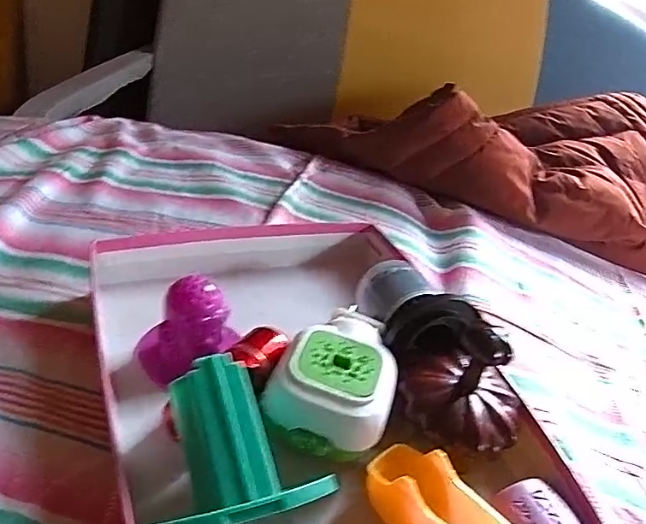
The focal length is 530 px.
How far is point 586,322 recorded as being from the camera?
0.399m

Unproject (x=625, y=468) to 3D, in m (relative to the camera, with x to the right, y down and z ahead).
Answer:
(0.192, 0.107, 0.267)

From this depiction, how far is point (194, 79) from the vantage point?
1.018m

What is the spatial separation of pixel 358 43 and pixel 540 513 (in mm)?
939

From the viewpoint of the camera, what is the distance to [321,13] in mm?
954

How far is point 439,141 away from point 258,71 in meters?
0.624

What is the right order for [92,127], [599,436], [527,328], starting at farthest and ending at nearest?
[92,127], [527,328], [599,436]

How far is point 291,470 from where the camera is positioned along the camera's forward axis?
20.2 cm

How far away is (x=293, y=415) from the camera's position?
0.198 m

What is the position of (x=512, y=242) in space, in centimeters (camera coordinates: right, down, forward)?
(18.0, -2.7, 47.9)

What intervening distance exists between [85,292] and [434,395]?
0.685 ft

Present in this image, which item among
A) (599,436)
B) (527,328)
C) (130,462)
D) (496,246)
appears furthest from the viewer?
(496,246)

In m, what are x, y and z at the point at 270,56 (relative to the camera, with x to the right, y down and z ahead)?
(-0.082, -0.413, 0.991)

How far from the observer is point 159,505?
7.20 inches

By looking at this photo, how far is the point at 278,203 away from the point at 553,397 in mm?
248

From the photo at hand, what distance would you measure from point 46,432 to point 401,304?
0.180 metres

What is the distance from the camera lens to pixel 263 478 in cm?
16.6

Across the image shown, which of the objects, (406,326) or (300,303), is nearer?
(406,326)

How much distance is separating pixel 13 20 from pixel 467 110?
1.244 meters

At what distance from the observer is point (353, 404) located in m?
0.198

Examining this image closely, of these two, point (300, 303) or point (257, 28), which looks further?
point (257, 28)

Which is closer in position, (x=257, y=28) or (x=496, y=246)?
(x=496, y=246)

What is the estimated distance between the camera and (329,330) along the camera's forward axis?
0.234m
